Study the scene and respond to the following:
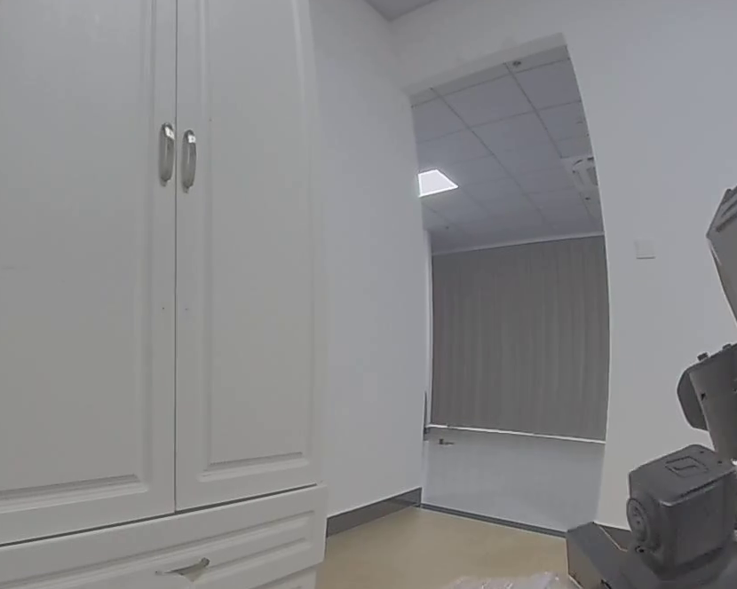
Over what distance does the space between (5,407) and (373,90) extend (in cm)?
261.1

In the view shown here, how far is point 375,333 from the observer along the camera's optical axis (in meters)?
2.306

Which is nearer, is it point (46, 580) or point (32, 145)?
point (46, 580)

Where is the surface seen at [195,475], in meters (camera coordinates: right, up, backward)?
(-0.274, -0.293, -0.684)

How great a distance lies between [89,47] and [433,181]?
16.636 feet

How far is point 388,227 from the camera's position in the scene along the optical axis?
2557mm

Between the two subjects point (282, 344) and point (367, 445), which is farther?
point (367, 445)

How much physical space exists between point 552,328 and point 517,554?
11.017ft

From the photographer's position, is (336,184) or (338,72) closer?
(336,184)

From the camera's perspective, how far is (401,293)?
8.505 ft

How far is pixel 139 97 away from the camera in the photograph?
70.5cm

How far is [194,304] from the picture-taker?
0.736m

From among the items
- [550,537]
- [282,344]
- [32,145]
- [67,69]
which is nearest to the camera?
[32,145]

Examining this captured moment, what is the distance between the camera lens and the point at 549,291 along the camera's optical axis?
5.131 metres

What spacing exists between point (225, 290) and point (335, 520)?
1.483 m

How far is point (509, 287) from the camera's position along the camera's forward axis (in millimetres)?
5128

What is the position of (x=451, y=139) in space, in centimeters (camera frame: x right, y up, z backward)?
(82.5, 146.2, -468.3)

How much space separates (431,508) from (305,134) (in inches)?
85.31

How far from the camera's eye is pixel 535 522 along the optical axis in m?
2.368

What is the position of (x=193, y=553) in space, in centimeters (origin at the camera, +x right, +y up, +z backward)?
(-26.7, -42.0, -63.5)

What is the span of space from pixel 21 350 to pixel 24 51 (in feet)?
1.485

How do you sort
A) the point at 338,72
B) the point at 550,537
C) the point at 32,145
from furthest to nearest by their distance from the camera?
the point at 338,72 > the point at 550,537 > the point at 32,145

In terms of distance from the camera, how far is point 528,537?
208.7cm
